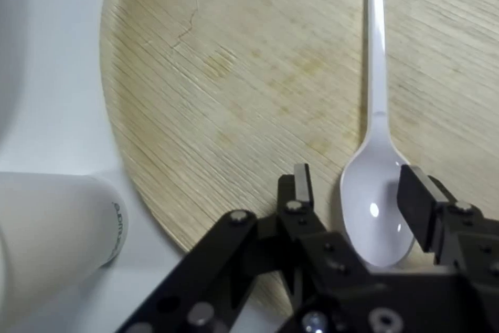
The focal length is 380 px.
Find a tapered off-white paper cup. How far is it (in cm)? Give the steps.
Location: (54, 218)
Opposite edges: (40, 174), (40, 304)
Size in the image = 304 - 174 = 130 px
Actual size: about 5.6 cm
Depth = focal length * actual size / size in the image = 380 * 5.6 / 130 = 16.4 cm
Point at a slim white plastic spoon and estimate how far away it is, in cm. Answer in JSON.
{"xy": [379, 123], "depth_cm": 18.9}
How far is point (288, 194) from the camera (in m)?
0.14
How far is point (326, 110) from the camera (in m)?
0.20
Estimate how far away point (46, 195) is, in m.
0.16
